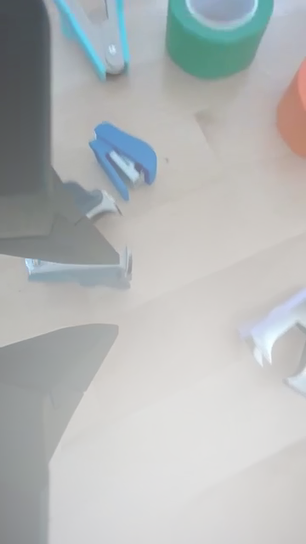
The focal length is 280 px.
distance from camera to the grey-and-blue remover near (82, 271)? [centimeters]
About 12.9 centimeters.

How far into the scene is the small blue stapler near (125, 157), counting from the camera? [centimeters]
It's roughly 14.8 centimeters from the lens.

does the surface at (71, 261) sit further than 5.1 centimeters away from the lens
yes

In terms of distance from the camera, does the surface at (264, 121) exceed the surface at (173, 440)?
yes

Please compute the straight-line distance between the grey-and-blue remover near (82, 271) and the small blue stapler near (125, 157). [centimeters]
Looks like 6.6 centimeters.

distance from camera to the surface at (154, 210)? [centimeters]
Looks like 15.8 centimeters.

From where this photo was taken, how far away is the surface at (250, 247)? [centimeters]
15.6 centimeters.

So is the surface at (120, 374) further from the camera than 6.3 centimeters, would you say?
yes

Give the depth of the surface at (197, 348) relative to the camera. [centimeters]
It's roughly 14.4 centimeters from the lens.

